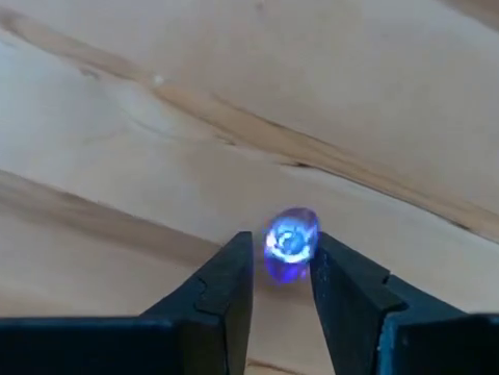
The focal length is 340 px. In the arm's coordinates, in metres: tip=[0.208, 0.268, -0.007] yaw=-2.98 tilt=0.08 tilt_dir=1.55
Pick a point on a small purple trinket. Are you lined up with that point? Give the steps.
Small purple trinket: at (290, 242)
Going straight down, the gripper lands at: (285, 245)
Error right in the image: about 0.002 m
Error up in the image: about 0.005 m
Image right, in the arm's axes = (cos(yaw), sin(yaw)) = (cos(-2.98), sin(-2.98)) = (-0.987, -0.161)
Image up, in the arm's axes = (-sin(yaw), cos(yaw)) = (0.161, -0.987)
Move = error right * image right + error up * image up = 0.002 * (-0.987, -0.161) + 0.005 * (0.161, -0.987) = (-0.001, -0.005) m
Target = tip + move = (0.208, 0.268) + (-0.001, -0.005) = (0.207, 0.263) m
Length of the move = sqrt((-0.001)^2 + (-0.005)^2) = 0.005 m
Lined up (within 0.02 m)? 0.005 < 0.02, so yes
